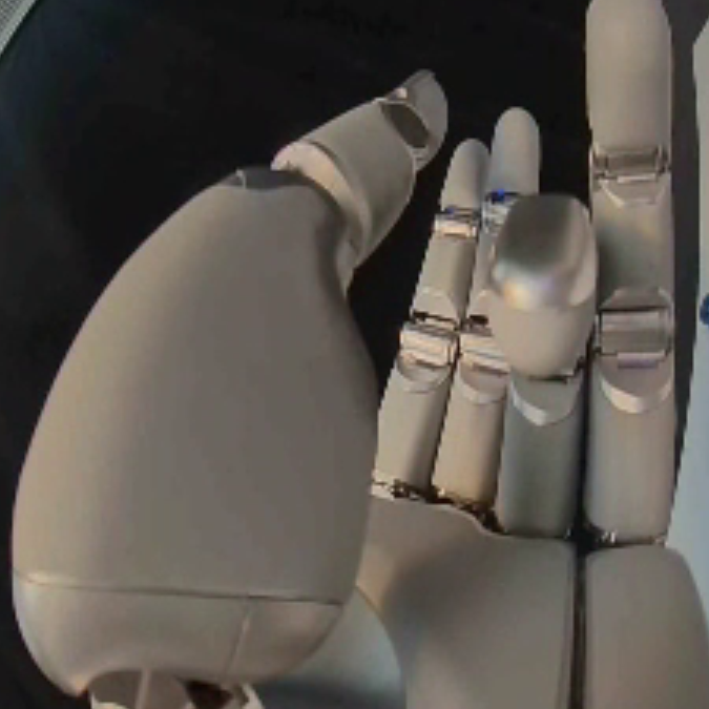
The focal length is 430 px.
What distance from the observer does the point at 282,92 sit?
26.74 inches

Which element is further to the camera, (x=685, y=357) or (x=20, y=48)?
(x=20, y=48)

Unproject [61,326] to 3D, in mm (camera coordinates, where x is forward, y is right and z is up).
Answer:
(688, -539, 21)

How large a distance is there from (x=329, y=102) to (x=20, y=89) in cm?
85.3

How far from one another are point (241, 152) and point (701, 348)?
67.1cm

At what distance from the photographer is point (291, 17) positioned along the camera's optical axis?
70.1cm

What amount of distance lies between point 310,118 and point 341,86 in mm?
70

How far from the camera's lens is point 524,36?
0.62 meters

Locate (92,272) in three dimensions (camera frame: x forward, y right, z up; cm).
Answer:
(69.2, -47.6, 10.3)

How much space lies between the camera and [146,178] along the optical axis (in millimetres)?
701

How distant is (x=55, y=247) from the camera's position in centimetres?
71.4

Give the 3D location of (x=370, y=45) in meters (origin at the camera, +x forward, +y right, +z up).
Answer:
(0.664, 0.029, 0.427)

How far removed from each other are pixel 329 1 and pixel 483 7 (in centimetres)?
29.3

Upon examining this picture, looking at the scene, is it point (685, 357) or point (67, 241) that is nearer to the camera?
point (685, 357)

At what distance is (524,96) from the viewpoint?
607 mm

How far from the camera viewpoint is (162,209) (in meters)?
0.68

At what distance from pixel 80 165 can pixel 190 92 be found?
269mm

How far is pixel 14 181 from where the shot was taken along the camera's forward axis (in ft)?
2.49

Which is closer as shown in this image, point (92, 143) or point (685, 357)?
point (685, 357)

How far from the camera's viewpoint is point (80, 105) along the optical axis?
2.490ft

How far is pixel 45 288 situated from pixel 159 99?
375mm
